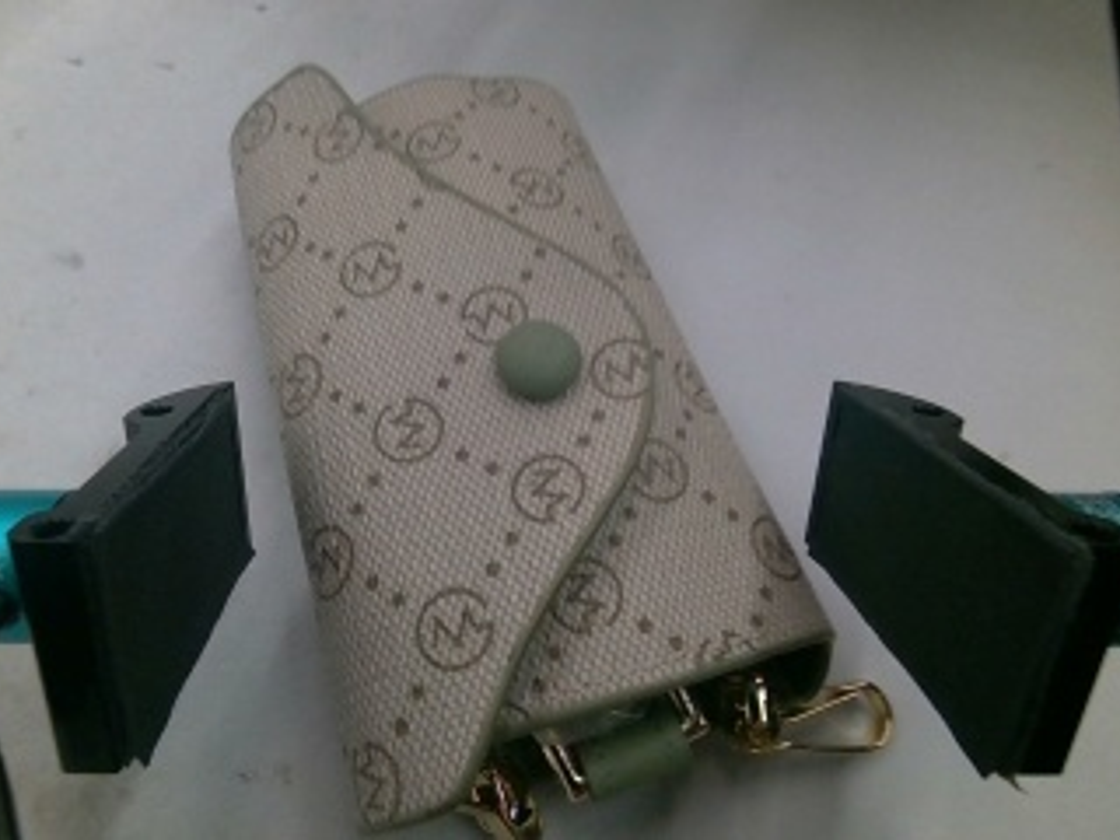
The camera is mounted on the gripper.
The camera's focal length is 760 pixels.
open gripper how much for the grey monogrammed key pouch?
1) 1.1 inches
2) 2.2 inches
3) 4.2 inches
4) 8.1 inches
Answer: 2
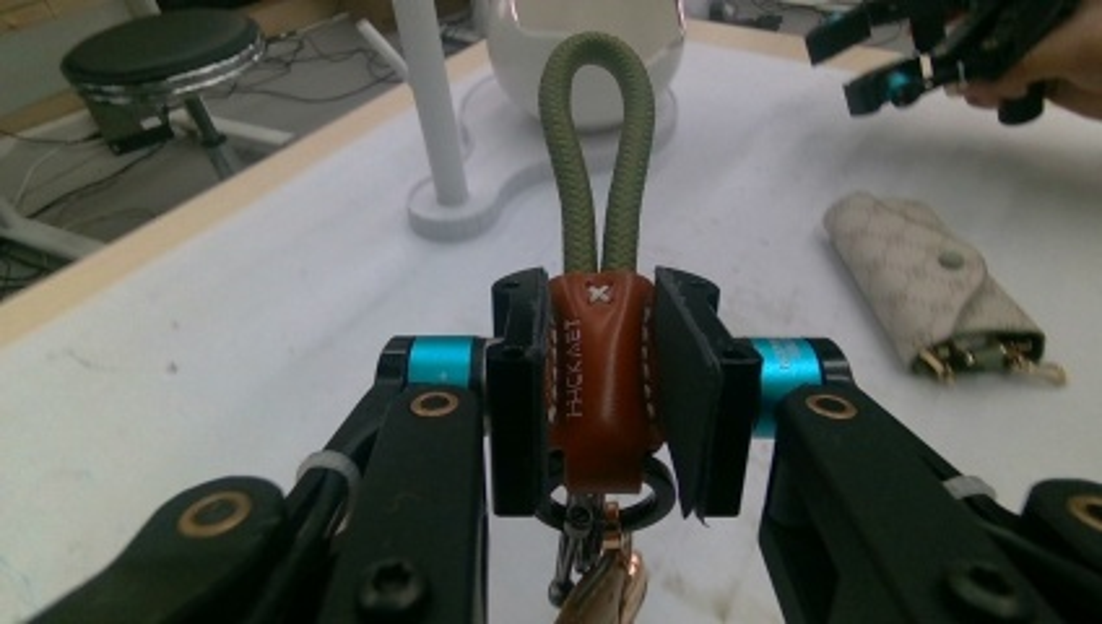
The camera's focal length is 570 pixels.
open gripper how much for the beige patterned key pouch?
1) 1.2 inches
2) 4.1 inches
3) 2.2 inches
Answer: 3
